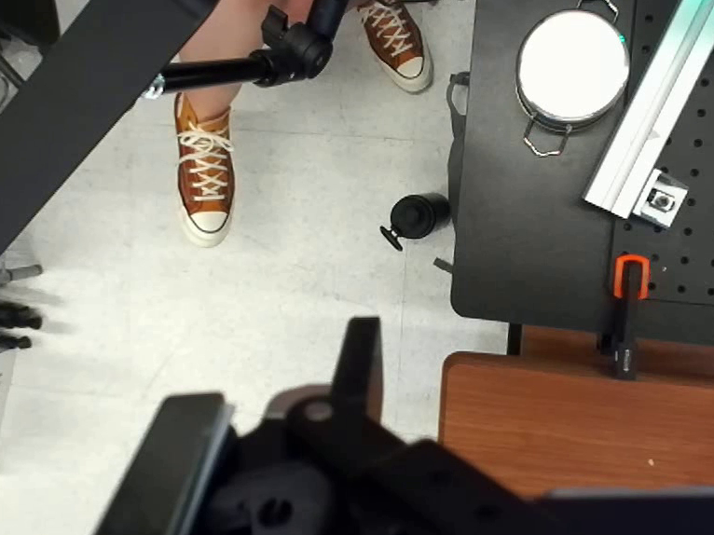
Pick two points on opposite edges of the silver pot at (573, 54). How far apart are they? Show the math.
Actual size ≈ 8.5 cm
Opposite edges: (516, 83), (628, 68)
Size in pixels = √((628 − 516)² + (83 − 68)²) = 113 px
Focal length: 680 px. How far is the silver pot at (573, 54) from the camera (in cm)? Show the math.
Depth = focal length × actual size / size in pixels = 680 × 8.5 / 113 = 51.2 cm
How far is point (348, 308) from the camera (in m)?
1.521
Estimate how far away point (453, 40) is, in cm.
144.6
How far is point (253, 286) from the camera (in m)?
1.547
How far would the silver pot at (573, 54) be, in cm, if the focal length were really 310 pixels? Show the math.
Depth = focal length × actual size / size in pixels = 310 × 8.5 / 113 = 23.3 cm
